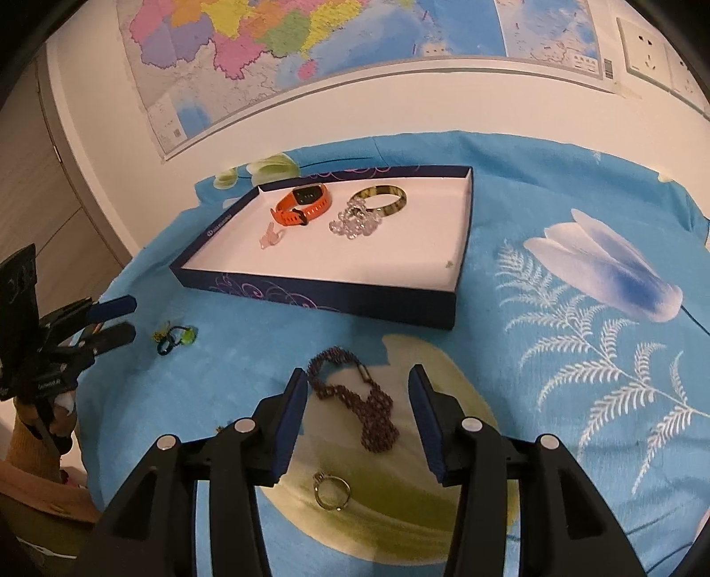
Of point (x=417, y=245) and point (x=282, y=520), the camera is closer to point (x=282, y=520).
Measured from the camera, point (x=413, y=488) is 10 cm away.
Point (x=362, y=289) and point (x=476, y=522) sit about 13 cm from each other.
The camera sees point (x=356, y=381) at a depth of 15 cm.
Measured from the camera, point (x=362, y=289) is 15 cm away.
